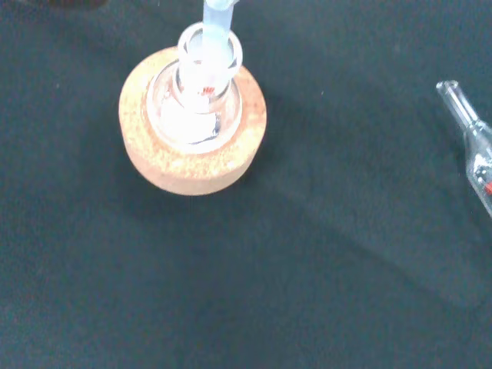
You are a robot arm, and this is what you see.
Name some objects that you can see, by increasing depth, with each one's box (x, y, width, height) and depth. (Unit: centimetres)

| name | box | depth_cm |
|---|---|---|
| round cork ring | [119, 48, 148, 147] | 23.8 |
| clear glass flask | [436, 81, 56, 136] | 29.5 |

